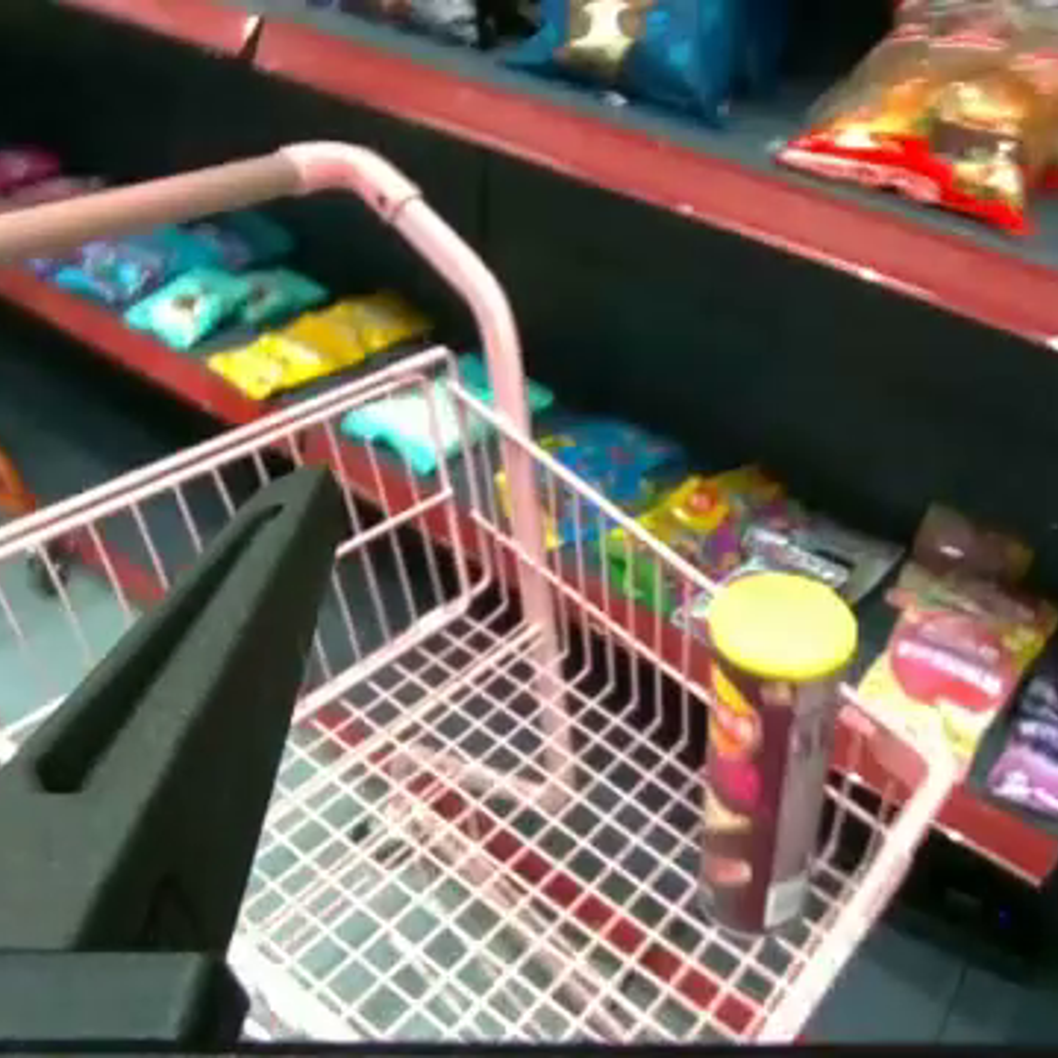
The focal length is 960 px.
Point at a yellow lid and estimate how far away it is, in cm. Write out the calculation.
Pixel: (780, 618)
Edge pixels: (709, 627), (856, 627)
Size in pixels = 856 - 709 = 147 px
True size ≈ 7.0 cm
Depth = focal length * true size / size in pixels = 960 * 7.0 / 147 = 45.7 cm
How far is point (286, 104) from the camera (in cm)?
121.3
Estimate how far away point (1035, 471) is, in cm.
91.6
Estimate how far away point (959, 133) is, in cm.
60.4
